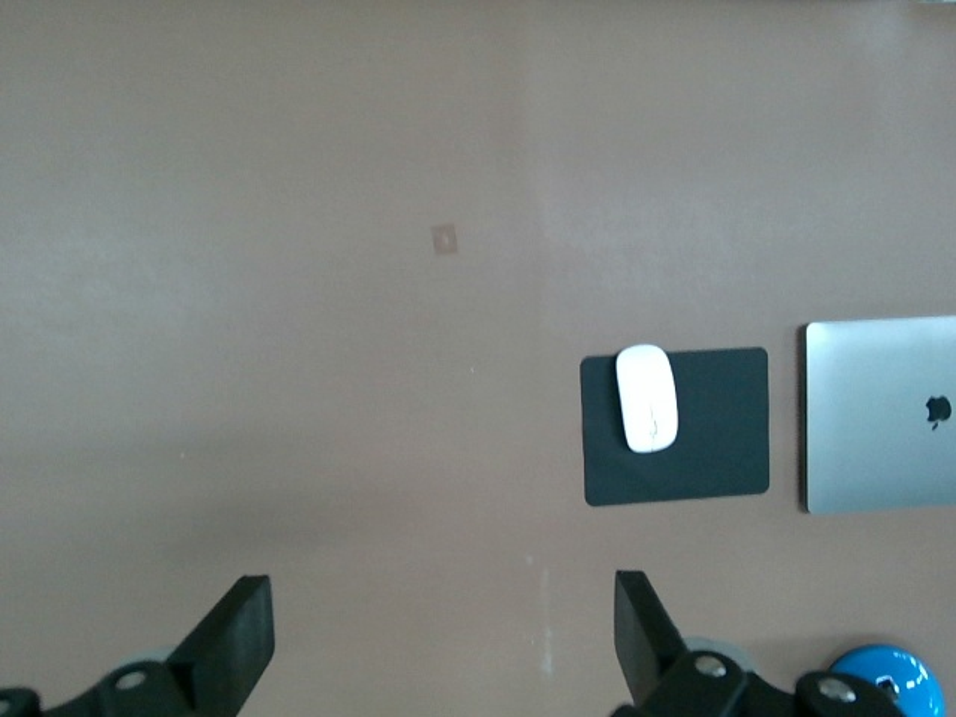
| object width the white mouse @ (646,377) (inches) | 2 |
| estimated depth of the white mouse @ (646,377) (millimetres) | 602 |
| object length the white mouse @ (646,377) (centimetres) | 11 |
